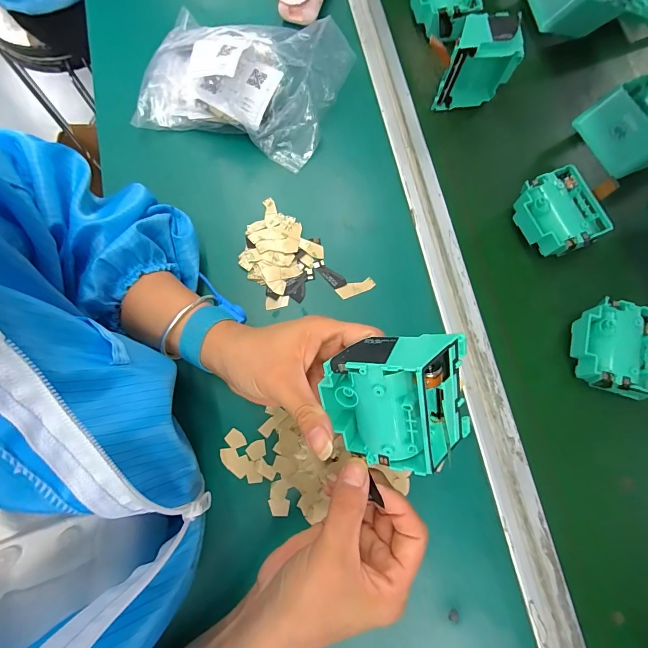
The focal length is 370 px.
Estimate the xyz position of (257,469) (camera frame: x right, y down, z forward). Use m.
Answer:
(-0.057, 0.124, 0.313)

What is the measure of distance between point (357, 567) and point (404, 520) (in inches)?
1.53

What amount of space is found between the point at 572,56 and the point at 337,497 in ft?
1.86

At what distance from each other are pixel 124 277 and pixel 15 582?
0.626ft

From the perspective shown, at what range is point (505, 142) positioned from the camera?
0.40 meters

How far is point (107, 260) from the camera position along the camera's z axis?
264 millimetres

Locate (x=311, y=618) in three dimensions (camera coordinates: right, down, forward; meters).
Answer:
(-0.007, 0.161, 0.200)

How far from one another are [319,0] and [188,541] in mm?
533

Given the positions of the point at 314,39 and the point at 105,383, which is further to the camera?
the point at 314,39

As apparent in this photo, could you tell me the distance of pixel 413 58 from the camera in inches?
17.14

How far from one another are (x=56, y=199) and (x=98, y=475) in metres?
0.21

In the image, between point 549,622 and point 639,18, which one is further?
point 639,18

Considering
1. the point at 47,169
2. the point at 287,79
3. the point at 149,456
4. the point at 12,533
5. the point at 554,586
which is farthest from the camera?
the point at 287,79

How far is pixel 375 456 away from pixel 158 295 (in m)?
0.20

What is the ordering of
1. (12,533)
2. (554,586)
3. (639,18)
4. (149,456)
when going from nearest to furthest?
(12,533) < (149,456) < (554,586) < (639,18)

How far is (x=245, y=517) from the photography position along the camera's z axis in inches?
12.21

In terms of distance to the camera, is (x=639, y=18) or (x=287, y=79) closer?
(x=287, y=79)

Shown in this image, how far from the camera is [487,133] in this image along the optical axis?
407mm

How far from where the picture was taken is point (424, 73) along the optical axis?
1.396 ft

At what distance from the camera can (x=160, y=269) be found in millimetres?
293

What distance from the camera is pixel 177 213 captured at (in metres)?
0.32

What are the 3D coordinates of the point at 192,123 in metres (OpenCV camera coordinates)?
(-0.137, -0.208, 0.380)

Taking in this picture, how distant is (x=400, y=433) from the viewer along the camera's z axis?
213mm
